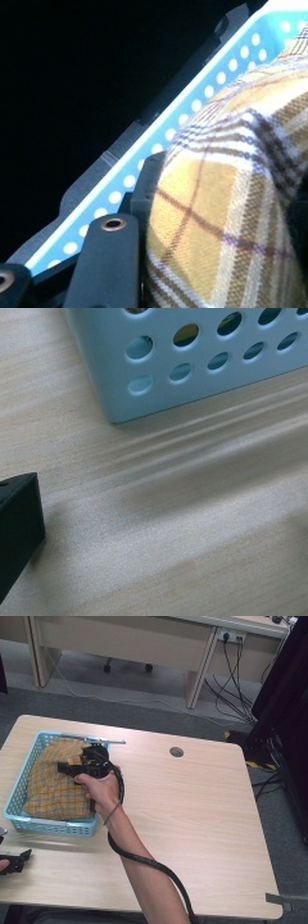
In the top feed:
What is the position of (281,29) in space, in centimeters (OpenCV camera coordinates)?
(10.2, -10.0, 23.0)

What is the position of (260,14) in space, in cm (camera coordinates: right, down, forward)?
(8.7, -11.3, 23.4)

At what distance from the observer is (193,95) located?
0.227 m

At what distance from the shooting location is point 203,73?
0.228 metres

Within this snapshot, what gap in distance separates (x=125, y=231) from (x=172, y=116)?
15.9cm

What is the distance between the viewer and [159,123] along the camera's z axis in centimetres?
22.2

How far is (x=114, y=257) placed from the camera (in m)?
0.064

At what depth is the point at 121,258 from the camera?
2.48 inches

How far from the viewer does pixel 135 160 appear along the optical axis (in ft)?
0.715

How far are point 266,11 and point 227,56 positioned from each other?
49 mm

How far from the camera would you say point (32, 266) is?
0.205m

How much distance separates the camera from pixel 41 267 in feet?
0.679

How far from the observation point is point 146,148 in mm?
220

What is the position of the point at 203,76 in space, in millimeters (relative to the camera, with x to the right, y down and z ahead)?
(39, -60, 227)
